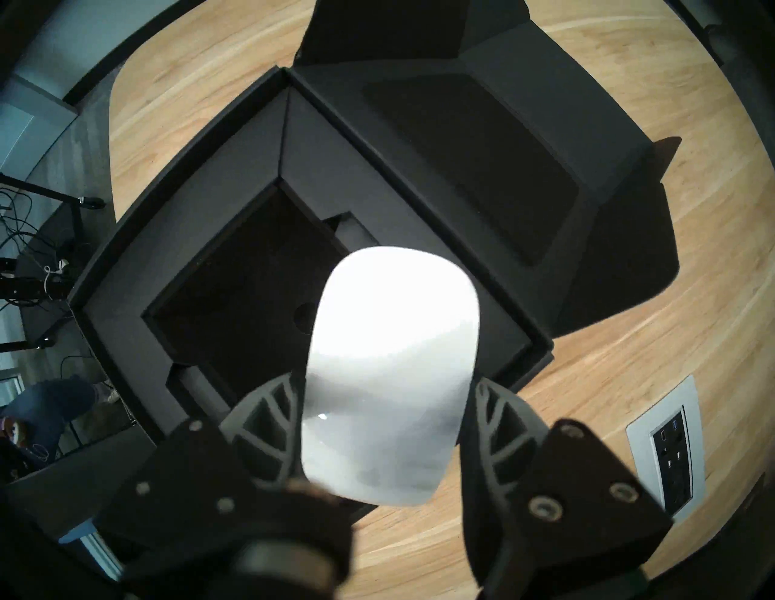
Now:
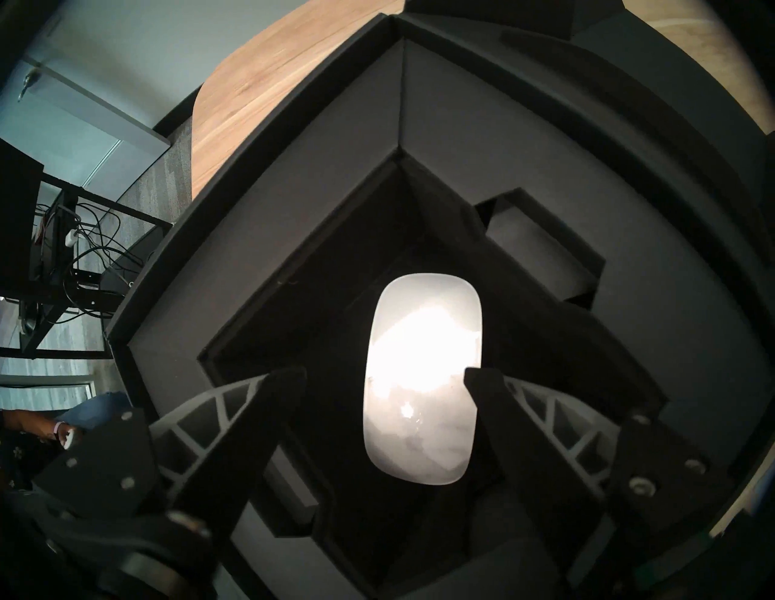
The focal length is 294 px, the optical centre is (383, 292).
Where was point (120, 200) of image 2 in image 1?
[29, 178]
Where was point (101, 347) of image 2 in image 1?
[22, 338]
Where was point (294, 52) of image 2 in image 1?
[207, 43]
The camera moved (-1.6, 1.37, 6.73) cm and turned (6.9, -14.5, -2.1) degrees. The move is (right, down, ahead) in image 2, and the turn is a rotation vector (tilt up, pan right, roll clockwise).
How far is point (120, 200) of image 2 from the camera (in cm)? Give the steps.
Same point in image 1: (29, 178)
Lens distortion: too large to triangulate
Estimated depth ≈ 168.4 cm
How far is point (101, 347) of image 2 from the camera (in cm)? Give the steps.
Same point in image 1: (22, 338)
Lens distortion: too large to triangulate
Estimated depth ≈ 133.7 cm
